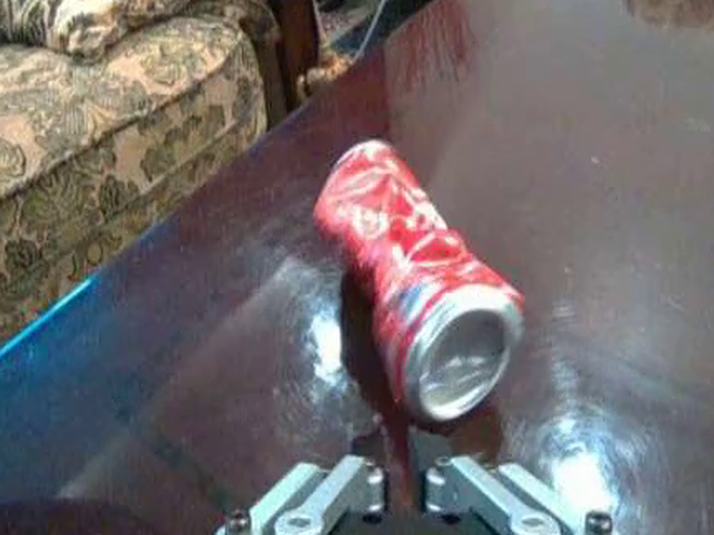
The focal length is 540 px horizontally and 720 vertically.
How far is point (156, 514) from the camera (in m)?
0.244
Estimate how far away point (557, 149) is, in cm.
39.8
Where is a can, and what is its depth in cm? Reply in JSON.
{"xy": [414, 285], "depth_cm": 23.3}
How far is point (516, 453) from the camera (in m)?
0.240
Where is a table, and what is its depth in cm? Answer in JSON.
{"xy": [631, 118], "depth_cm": 41.7}
